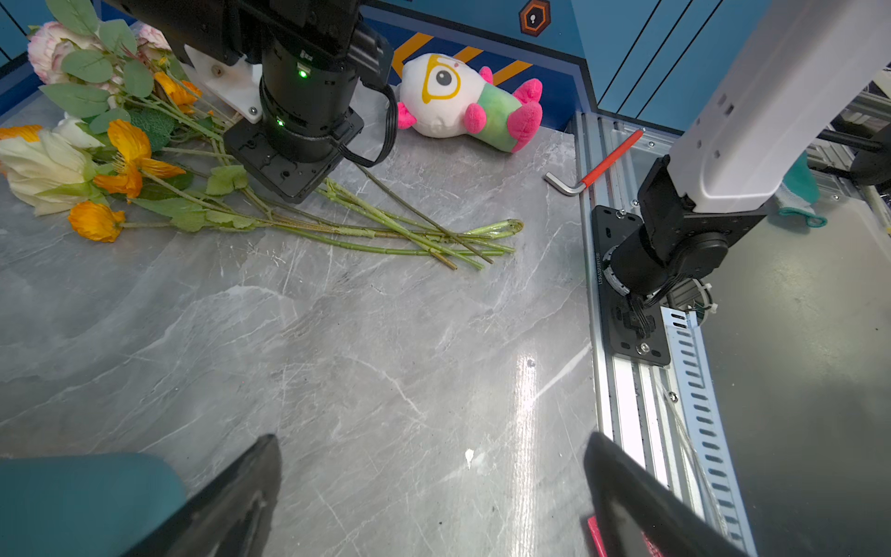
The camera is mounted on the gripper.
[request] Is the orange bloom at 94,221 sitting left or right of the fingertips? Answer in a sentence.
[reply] In the photo, the orange bloom at 94,221 is found to the left of the gripper.
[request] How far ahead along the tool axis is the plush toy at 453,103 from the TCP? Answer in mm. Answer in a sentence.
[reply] The forward distance from the fingertips along the gripper's axis to the plush toy at 453,103 is 383 mm.
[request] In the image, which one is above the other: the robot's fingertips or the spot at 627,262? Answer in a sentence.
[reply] The spot at 627,262 appears above the robot's fingertips in the image.
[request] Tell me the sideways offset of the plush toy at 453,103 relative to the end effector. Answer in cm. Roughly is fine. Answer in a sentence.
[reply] Taken left-right from the claw, the plush toy at 453,103 is located 3 cm right.
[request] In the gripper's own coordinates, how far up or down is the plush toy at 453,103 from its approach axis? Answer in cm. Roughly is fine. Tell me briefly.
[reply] Shift 9 cm up.
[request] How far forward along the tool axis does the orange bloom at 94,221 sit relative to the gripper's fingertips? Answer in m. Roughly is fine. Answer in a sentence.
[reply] The approach-axis offset between the TCP and the orange bloom at 94,221 is 0.22 m.
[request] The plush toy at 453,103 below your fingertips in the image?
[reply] No.
